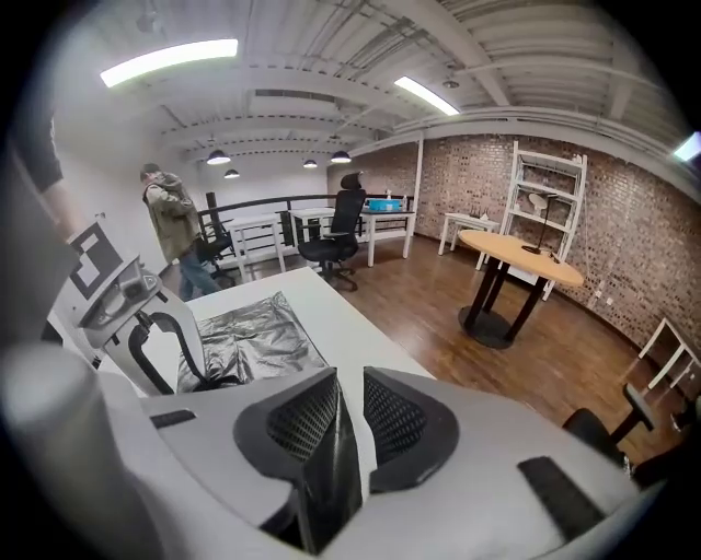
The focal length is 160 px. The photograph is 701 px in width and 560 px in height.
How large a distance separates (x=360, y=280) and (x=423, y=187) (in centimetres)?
308.0

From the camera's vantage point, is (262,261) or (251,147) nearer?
(262,261)

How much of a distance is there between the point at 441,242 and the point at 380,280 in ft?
5.224

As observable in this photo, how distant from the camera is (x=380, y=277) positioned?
2108mm

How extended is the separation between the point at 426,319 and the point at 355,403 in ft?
4.618

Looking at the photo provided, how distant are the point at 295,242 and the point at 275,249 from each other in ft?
1.189

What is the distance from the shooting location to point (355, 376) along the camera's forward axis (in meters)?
0.210

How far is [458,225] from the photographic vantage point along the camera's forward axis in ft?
9.387

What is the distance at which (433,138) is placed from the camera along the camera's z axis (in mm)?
2758

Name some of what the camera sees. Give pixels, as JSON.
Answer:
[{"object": "person", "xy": [175, 235]}]

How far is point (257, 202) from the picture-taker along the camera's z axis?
216.5 cm

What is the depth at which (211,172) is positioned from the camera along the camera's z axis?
12.798 feet

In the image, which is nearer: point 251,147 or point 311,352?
point 311,352

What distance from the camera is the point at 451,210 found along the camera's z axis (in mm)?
3025

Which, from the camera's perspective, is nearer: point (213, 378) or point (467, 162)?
point (213, 378)

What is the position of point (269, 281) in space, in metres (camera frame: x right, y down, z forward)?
(-0.225, -0.002, 0.430)

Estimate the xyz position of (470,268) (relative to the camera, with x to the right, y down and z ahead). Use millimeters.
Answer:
(1912, -223, 2331)

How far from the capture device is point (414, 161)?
3369 millimetres
